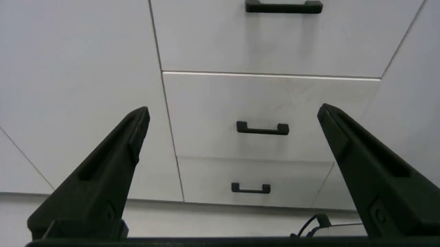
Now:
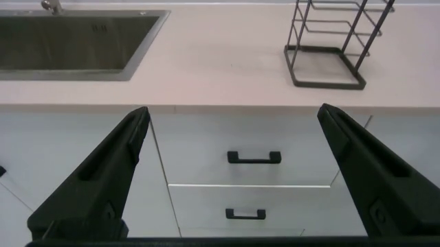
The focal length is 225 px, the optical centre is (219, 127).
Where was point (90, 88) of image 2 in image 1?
out of view
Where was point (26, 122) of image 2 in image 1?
out of view
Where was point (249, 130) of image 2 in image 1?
out of view
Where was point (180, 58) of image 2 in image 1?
out of view
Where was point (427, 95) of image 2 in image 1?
out of view
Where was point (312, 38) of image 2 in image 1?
out of view
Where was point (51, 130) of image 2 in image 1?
out of view
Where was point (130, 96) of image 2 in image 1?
out of view
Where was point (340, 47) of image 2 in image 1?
out of view
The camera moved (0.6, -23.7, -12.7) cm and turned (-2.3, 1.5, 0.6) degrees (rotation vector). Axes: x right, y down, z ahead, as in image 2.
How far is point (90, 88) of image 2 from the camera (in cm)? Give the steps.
Match in image 1: out of view, so can't triangulate
Depth by eye ≈ 36.6 cm
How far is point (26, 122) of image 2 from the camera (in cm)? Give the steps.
Match in image 1: out of view, so can't triangulate
Depth by eye ≈ 37.7 cm
